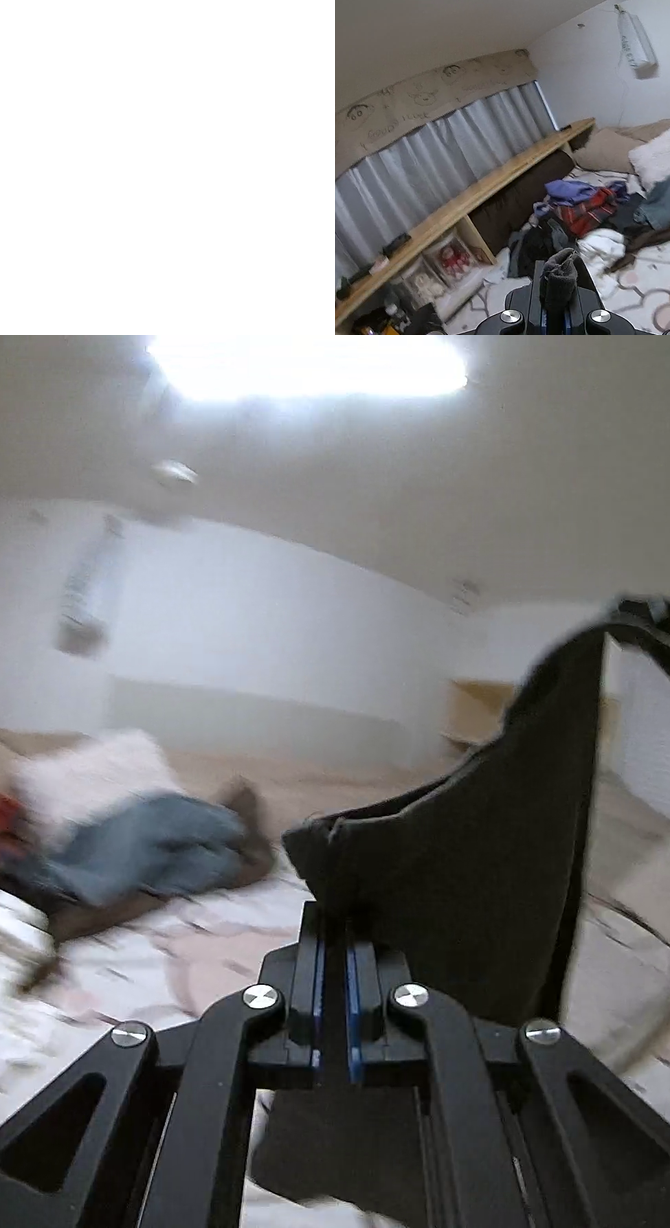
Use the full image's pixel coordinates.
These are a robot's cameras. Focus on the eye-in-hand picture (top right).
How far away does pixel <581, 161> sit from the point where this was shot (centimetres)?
Maybe 122 centimetres.
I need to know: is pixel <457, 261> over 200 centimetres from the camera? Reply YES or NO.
NO
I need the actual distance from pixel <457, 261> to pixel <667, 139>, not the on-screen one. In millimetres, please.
Close to 999 millimetres.
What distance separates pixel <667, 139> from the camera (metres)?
Roughly 0.82 metres.
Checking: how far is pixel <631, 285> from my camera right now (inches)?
Looks like 22 inches.
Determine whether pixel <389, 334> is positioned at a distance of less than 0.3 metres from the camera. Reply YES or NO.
NO
